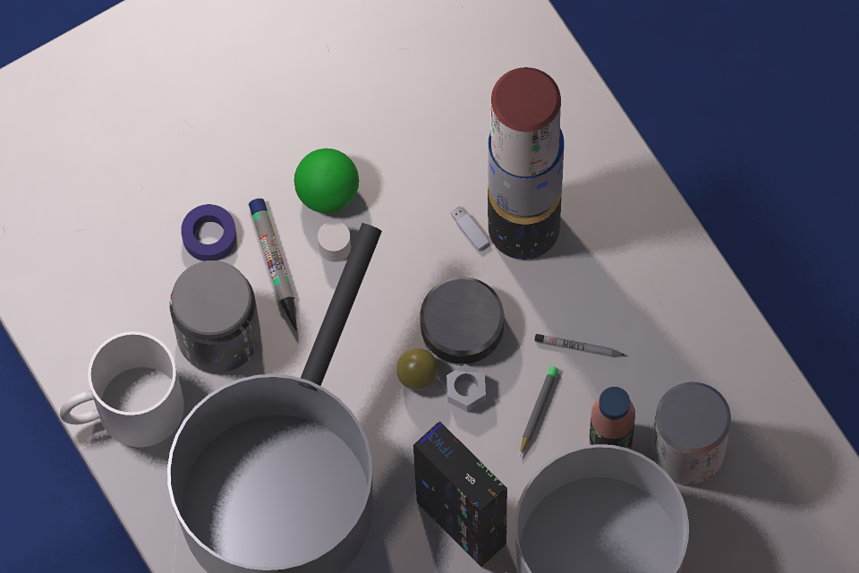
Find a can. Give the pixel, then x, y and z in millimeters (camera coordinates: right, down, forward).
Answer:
(525, 121), at (90, -155, 3516)

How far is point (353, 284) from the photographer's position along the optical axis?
3686 mm

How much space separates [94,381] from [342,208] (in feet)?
1.043

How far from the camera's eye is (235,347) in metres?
3.738

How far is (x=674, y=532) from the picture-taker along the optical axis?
3.727 metres

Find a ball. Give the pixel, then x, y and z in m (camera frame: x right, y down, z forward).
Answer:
(327,181), at (-0.104, -0.107, 3.798)

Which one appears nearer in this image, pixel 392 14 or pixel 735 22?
pixel 392 14

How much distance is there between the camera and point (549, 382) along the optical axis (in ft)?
12.395

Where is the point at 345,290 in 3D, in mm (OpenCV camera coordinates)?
(-82, 4, 3684)

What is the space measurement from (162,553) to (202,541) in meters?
0.042

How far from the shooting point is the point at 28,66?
391.7 centimetres

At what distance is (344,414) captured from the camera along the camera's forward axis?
12.063 feet

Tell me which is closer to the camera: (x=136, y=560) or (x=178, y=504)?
(x=178, y=504)

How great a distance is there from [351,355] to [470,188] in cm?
21.9

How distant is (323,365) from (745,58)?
1.353m

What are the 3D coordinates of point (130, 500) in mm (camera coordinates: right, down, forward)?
(-300, 215, 3752)

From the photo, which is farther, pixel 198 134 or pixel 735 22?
pixel 735 22

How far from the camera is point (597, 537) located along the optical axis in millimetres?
3727

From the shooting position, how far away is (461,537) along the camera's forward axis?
145.50 inches
